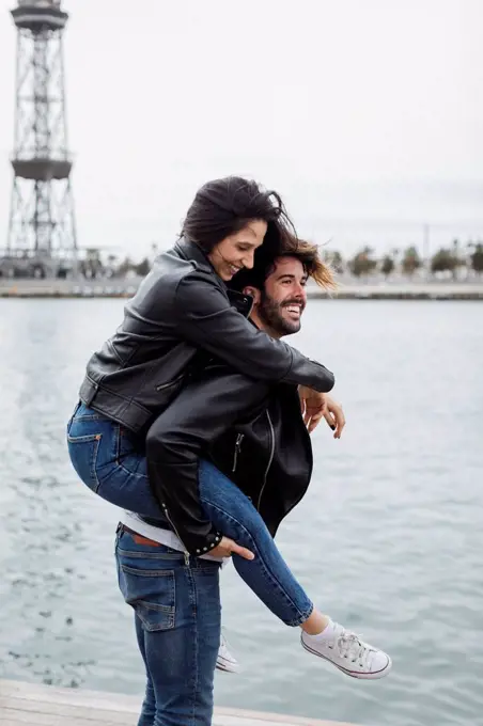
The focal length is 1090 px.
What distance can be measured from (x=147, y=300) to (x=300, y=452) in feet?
1.44

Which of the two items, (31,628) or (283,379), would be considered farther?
(31,628)

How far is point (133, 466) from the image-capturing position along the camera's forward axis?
7.00ft

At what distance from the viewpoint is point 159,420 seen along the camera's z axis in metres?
2.08

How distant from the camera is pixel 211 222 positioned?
2.16 m

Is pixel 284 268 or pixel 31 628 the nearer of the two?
pixel 284 268

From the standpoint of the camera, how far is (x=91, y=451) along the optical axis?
2148 millimetres

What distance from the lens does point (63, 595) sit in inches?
316

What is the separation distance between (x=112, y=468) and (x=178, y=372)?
23 centimetres

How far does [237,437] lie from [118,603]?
570 cm

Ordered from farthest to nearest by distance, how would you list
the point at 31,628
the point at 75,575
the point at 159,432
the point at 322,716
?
the point at 75,575
the point at 31,628
the point at 322,716
the point at 159,432

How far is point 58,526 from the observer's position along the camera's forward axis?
10203 millimetres

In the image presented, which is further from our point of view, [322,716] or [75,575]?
[75,575]

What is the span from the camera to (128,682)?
19.4 feet

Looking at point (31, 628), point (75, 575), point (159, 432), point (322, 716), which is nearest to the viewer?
point (159, 432)

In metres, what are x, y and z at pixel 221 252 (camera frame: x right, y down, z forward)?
(-0.04, -0.22, 2.18)

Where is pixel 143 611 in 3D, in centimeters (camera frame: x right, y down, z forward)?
(-20, 50, 220)

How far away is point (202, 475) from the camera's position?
6.93 feet

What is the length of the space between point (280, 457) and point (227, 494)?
0.14 metres

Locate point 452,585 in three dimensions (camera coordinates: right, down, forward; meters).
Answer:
(1.59, 1.68, 8.17)

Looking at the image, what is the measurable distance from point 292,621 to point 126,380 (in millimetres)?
594

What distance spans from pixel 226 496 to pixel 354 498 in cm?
967

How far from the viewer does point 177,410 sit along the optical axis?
208 centimetres
